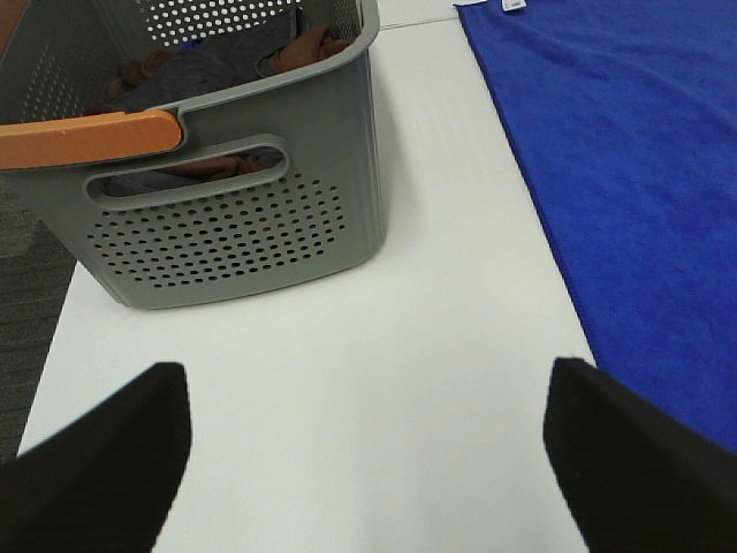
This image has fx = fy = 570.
> how far the surface at x=308, y=362 from the surface at x=331, y=259
Use centimetres. Tell me briefly.
Roughly 8.0 cm.
> How much is the distance from the towel at x=622, y=160 to the basket at x=230, y=220, in centimetres? Answer in a sentence.
That's roughly 34.5 cm.
> Tell me the distance from the camera to the towel at x=622, y=160. Use centimetres. Tell me briefly.
50.4 cm or so.
> Measure how far the surface at x=628, y=536 and the surface at x=255, y=161 are from each other. Use centimetres. Tell me briefly.
Estimated: 34.0 cm.
> Is the surface at x=153, y=312 at less than 72 cm from the camera? Reply YES or NO.
YES
